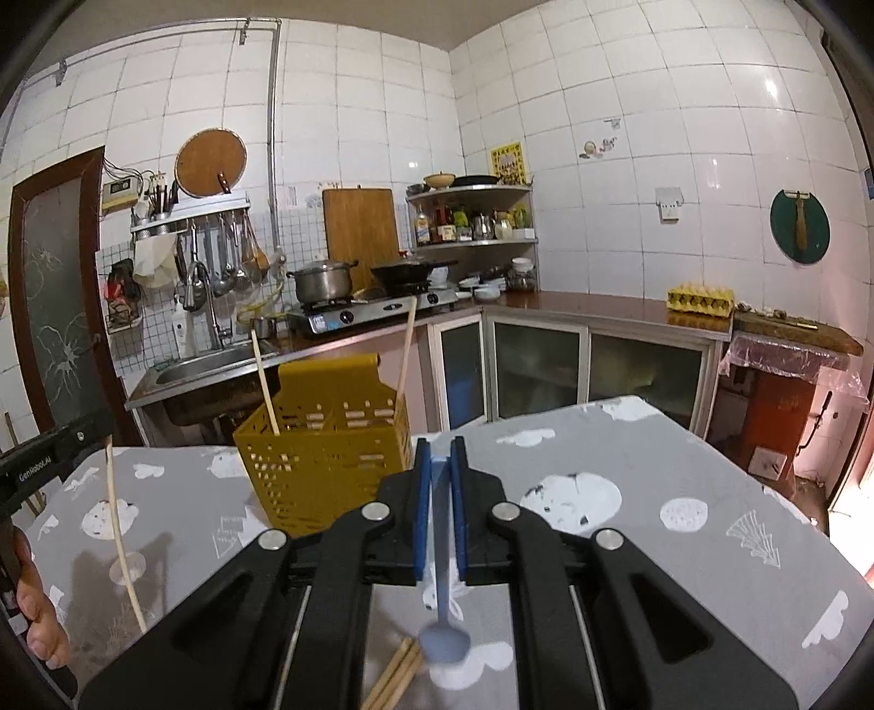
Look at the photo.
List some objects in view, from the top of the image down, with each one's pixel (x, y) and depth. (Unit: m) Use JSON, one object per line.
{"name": "round wooden cutting board", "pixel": [208, 153], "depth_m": 1.090}
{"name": "rectangular wooden cutting board", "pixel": [360, 225], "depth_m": 1.697}
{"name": "metal ladle", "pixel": [249, 249], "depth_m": 1.327}
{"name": "black wok", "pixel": [412, 270], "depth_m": 1.486}
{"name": "stainless steel pot", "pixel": [321, 280], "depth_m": 1.268}
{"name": "metal ladle", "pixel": [224, 282], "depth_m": 1.234}
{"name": "metal ladle", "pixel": [243, 283], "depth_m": 1.321}
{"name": "yellow egg tray", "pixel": [687, 297], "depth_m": 1.071}
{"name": "gas stove", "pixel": [333, 317], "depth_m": 1.199}
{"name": "stainless steel pot", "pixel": [265, 327], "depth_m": 1.352}
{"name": "metal sink", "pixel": [210, 363], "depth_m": 1.052}
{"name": "yellow plastic basket", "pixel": [341, 434], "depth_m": 0.250}

